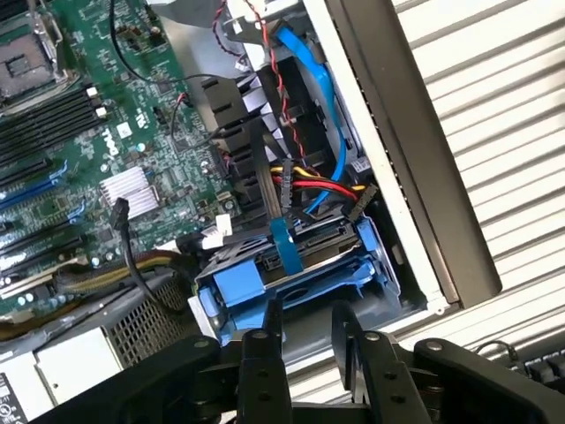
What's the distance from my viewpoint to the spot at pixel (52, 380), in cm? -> Its depth is about 20.9 cm.
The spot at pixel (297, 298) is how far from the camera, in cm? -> 24.5 cm, roughly.
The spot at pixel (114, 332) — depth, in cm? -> 21.7 cm, roughly.
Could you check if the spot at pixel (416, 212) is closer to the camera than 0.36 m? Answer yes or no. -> Yes
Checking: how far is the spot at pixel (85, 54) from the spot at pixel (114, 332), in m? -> I'd say 0.279 m.
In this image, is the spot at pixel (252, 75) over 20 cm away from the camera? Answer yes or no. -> Yes
